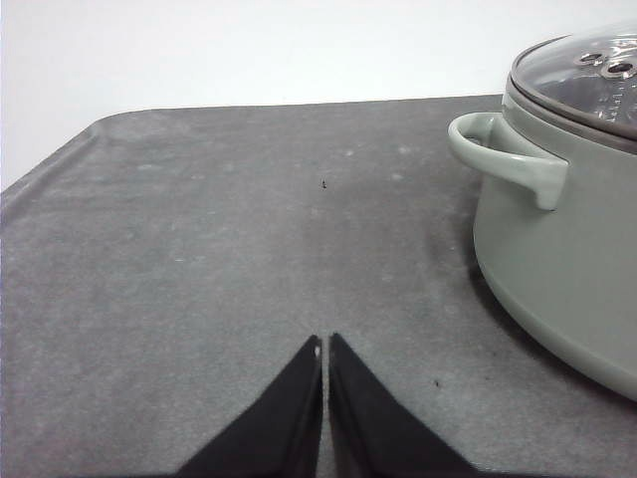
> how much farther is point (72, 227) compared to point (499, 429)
~19.0cm
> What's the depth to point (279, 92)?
~72.1cm
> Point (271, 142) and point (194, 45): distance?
~23.1cm
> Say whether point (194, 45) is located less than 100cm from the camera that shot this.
yes
